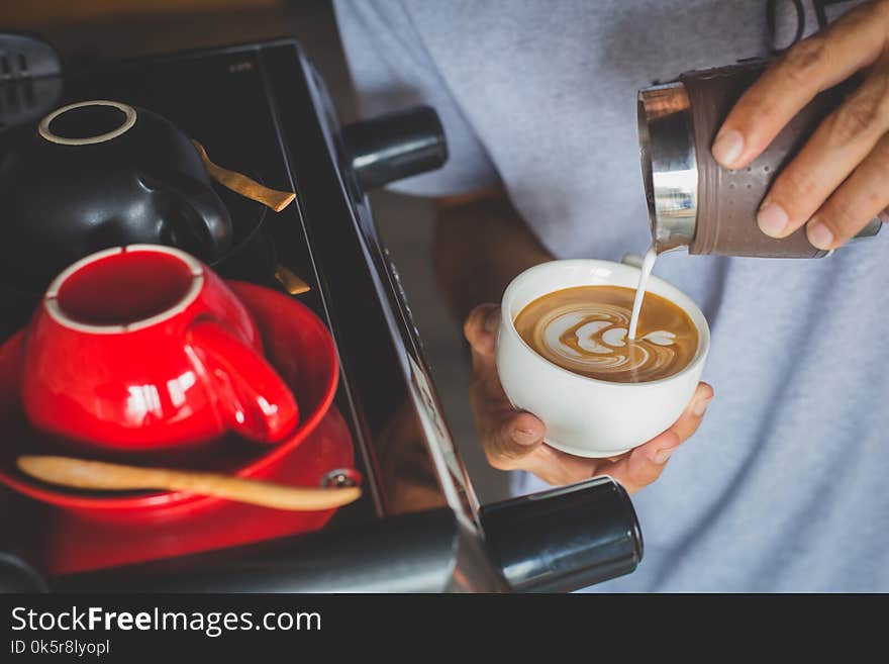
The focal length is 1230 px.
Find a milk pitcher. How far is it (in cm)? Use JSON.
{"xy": [704, 182], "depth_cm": 56.9}
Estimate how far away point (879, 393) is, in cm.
84.8
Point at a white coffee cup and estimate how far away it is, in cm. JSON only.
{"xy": [580, 395], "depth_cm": 60.1}
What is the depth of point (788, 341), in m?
0.869
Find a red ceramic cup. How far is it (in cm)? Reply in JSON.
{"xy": [150, 356], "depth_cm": 46.8}
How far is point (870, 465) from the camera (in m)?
0.883
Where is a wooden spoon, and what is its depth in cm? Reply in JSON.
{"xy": [183, 483], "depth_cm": 46.4}
